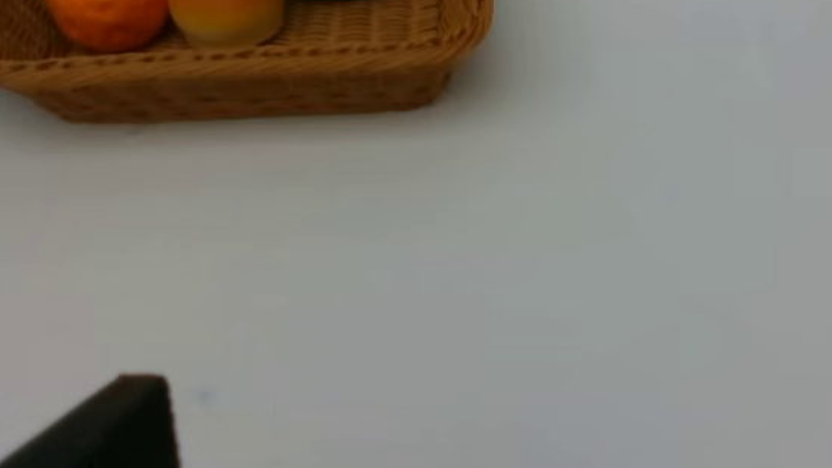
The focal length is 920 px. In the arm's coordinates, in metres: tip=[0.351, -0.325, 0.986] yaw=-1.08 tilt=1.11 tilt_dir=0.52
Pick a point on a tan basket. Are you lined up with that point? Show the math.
Tan basket: pixel (240, 90)
Going straight down, the gripper lands: below the image
Offset right in the image ≈ -0.151 m
Offset up in the image ≈ 0.318 m
Image right, in the arm's axes = (cos(yaw), sin(yaw)) = (cos(-1.08), sin(-1.08)) = (0.471, -0.882)
Image up, in the arm's axes = (-sin(yaw), cos(yaw)) = (0.882, 0.471)
Move = offset right × image right + offset up × image up = -0.151 × (0.471, -0.882) + 0.318 × (0.882, 0.471) = (0.209, 0.283) m
New position = tip + move = (0.351, -0.325) + (0.209, 0.283) = (0.560, -0.042) m
Distance to move = √(0.209² + 0.283²) = 0.352 m
Lined up (within 0.02 m)? 0.352 ≥ 0.02, so no
